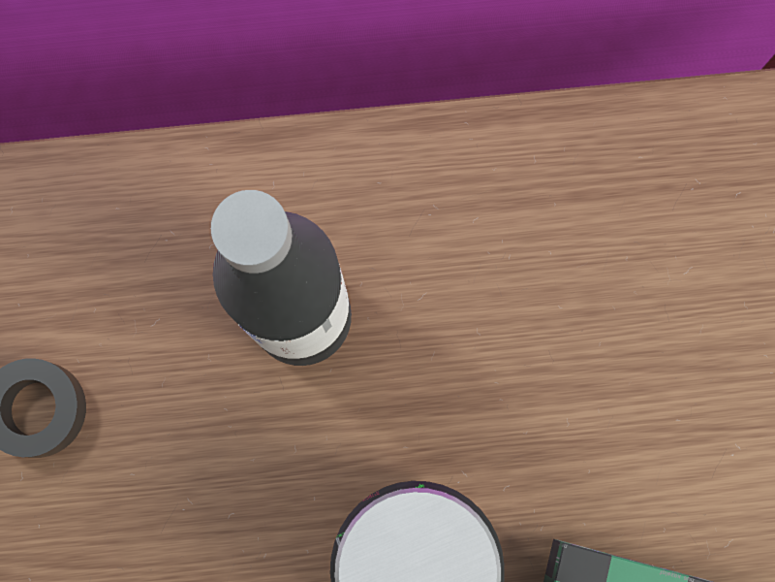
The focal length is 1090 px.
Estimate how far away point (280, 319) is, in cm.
49.7
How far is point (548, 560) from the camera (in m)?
0.623
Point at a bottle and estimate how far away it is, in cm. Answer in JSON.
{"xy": [279, 278], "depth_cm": 46.0}
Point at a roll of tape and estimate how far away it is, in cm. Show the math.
Location: (62, 418)
Opposite edges: (43, 360), (43, 456)
Apparent size = 456 - 360 = 96 px
Actual size ≈ 5.5 cm
Depth = focal length · actual size / apparent size = 1090 · 5.5 / 96 = 62.4 cm
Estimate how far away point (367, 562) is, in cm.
50.1
